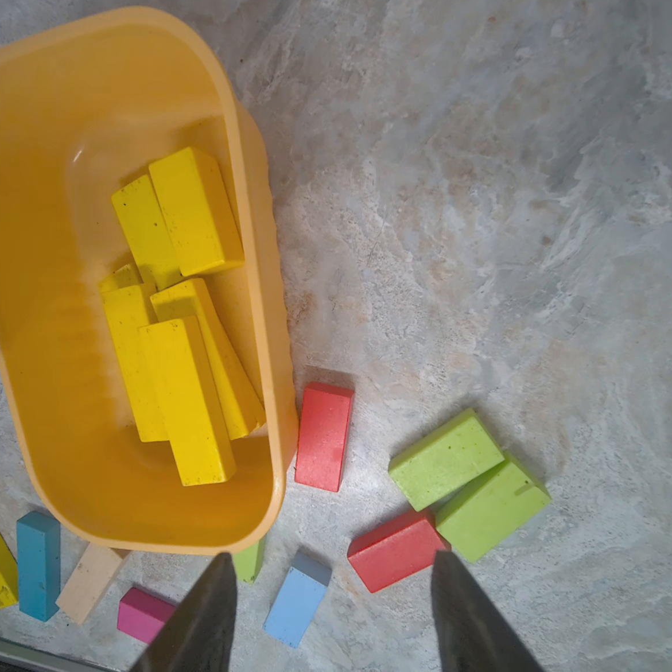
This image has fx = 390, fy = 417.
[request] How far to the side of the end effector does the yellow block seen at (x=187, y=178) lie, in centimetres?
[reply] 8.1 cm left
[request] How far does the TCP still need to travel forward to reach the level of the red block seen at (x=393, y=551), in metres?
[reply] 0.100 m
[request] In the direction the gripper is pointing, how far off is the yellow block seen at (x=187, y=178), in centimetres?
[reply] 15.6 cm
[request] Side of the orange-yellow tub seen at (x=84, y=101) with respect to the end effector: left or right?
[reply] left
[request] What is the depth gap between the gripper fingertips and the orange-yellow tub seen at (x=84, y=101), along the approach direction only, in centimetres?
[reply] 18.5 cm
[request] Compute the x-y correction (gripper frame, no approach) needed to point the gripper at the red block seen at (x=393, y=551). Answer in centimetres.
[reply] 3.4 cm right; 13.0 cm down
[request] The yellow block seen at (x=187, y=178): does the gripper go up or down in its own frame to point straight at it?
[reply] up
